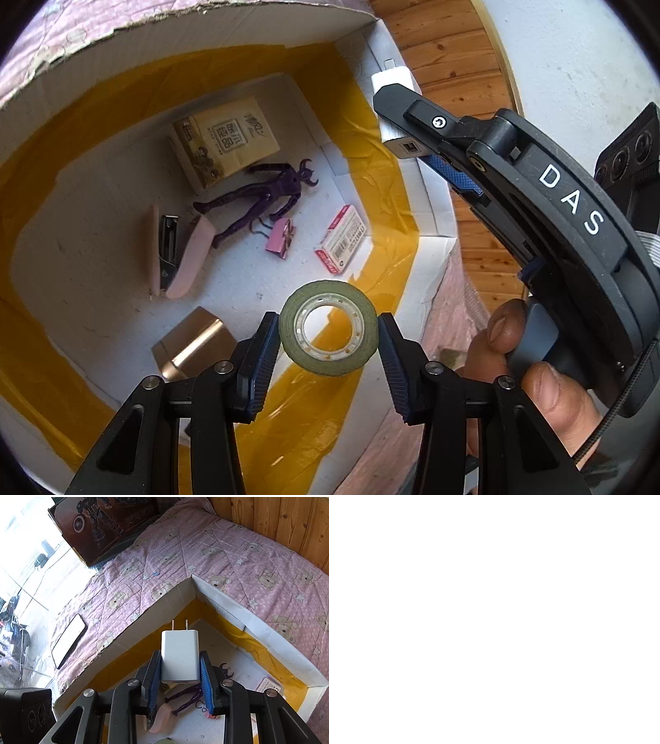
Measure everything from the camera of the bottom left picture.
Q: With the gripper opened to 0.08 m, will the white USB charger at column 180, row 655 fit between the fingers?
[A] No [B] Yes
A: B
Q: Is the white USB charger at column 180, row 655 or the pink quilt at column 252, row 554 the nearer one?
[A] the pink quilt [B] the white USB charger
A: B
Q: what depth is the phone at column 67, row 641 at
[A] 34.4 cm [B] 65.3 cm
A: A
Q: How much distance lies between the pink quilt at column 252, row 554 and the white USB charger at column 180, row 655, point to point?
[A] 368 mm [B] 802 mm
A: A
